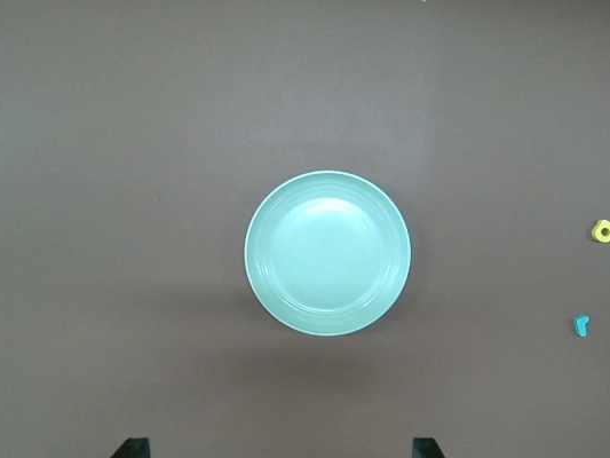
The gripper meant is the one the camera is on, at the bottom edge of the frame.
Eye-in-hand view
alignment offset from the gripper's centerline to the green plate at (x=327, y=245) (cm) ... 3.1 to the right; 7.0 up
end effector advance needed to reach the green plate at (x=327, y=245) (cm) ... 38.9
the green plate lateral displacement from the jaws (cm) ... 3.1 to the right
